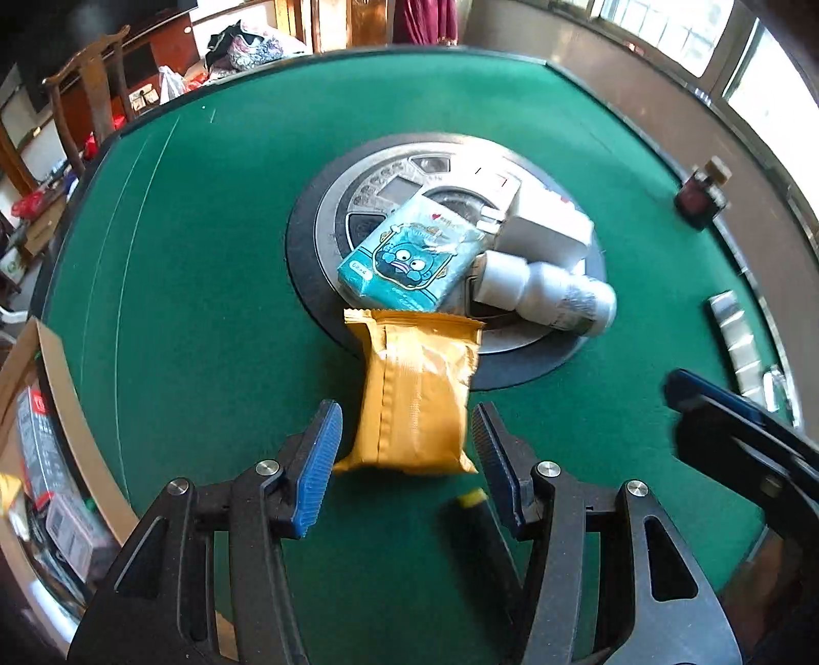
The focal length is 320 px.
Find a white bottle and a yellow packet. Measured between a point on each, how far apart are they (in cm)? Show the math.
White bottle: at (550, 296), depth: about 14.9 cm
Yellow packet: at (422, 356), depth: about 13.3 cm
Gap across the image: about 7.2 cm
Depth gap = 14.9 - 13.3 = 1.6 cm
Total distance = sqrt(gap across the image^2 + depth gap^2) = sqrt(7.2^2 + 1.6^2) = 7.4 cm
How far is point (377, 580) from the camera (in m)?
0.121
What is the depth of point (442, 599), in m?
0.118
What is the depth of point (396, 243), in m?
0.168
